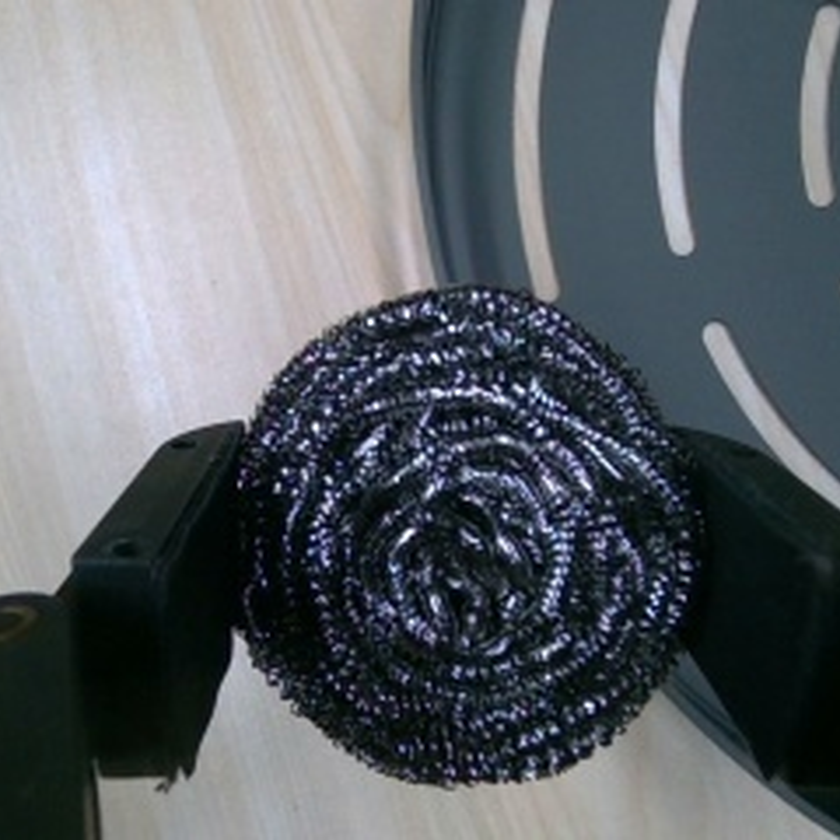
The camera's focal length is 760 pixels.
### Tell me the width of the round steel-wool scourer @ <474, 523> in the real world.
4.9 centimetres

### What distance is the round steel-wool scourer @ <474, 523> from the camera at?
It's about 7.7 centimetres away.

